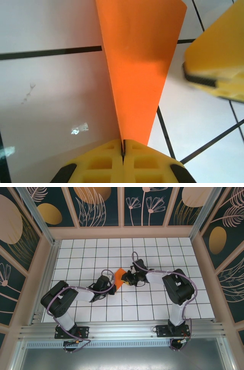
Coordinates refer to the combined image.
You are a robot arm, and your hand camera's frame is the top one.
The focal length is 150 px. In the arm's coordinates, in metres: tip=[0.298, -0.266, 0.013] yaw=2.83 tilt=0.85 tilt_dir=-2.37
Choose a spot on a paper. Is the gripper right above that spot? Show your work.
Paper: at (141, 64)
Spot straight below the gripper: (119, 146)
Error right in the image ~ 0.017 m
Error up in the image ~ 0.060 m
Image right, in the arm's axes = (cos(yaw), sin(yaw)) = (cos(2.83), sin(2.83)) = (-0.952, 0.307)
Image up, in the arm's axes = (-sin(yaw), cos(yaw)) = (-0.307, -0.952)
Move = error right * image right + error up * image up = 0.017 * (-0.952, 0.307) + 0.060 * (-0.307, -0.952) = (-0.035, -0.052) m
New position = tip + move = (0.298, -0.266) + (-0.035, -0.052) = (0.263, -0.318) m
Distance to move = sqrt((-0.035)**2 + (-0.052)**2) = 0.063 m
Lined up (within 0.02 m)? 0.063 >= 0.02, so no
